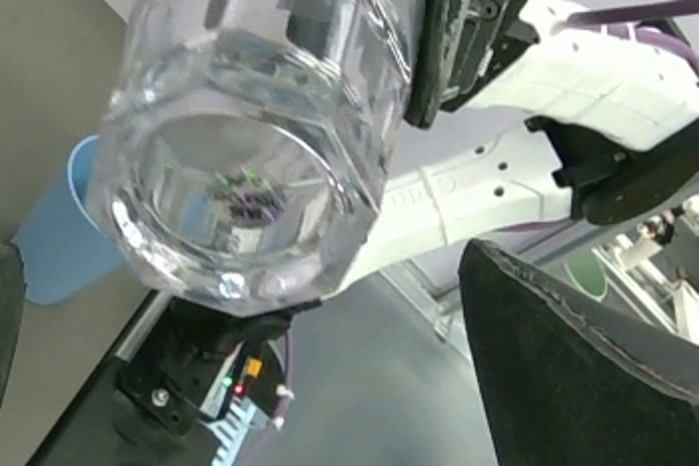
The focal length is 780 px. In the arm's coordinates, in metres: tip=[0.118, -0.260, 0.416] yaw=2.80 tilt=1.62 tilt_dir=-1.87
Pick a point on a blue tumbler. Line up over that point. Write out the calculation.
Blue tumbler: pixel (66, 253)
Where the gripper would land: (238, 259)
Error right in the image ≈ 0.090 m (as if seen from straight overhead; perspective puts the point's pixel left of the landing spot)
Error up in the image ≈ 0.235 m
Image right, in the arm's axes = (cos(yaw), sin(yaw)) = (cos(2.80), sin(2.80)) = (-0.942, 0.335)
Image up, in the arm's axes = (-sin(yaw), cos(yaw)) = (-0.335, -0.942)
Move = error right × image right + error up × image up = 0.090 × (-0.942, 0.335) + 0.235 × (-0.335, -0.942) = (-0.164, -0.191) m
Target = tip + move = (0.118, -0.260) + (-0.164, -0.191) = (-0.046, -0.451) m
Distance to move = √((-0.164)² + (-0.191)²) = 0.252 m
Lined up before the move (within 0.02 m)? 0.252 ≥ 0.02, so no
